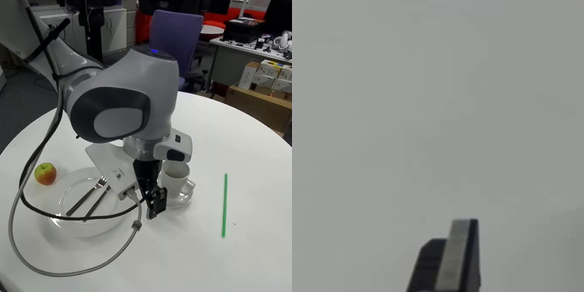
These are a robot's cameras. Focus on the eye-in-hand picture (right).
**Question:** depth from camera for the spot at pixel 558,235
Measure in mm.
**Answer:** The camera is 300 mm from the spot at pixel 558,235.

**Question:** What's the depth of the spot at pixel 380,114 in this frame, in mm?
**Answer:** Around 304 mm.

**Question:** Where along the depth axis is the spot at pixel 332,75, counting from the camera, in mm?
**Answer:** Roughly 305 mm.

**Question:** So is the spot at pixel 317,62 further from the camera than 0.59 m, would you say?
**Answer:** no

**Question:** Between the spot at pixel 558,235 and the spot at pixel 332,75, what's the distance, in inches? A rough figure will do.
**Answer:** It's about 6 in.

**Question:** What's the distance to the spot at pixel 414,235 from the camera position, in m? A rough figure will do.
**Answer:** It's roughly 0.32 m from the lens.

